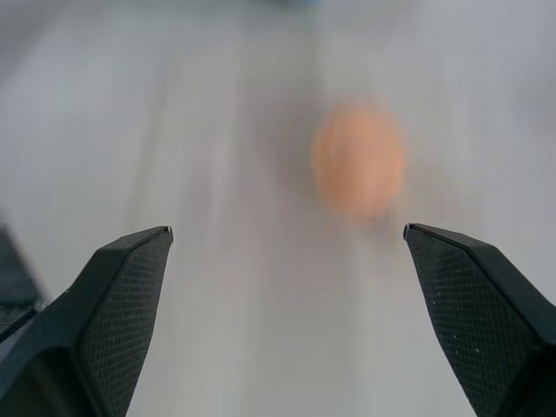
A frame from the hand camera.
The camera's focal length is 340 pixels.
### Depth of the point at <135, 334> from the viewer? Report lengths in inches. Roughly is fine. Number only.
3

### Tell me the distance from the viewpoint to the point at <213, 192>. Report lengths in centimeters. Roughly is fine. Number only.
19

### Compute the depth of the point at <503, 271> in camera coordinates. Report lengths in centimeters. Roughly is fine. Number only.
7

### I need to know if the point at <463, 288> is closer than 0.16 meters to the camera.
Yes.

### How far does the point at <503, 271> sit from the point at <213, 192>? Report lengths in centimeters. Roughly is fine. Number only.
15

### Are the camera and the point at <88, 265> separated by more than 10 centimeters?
No.

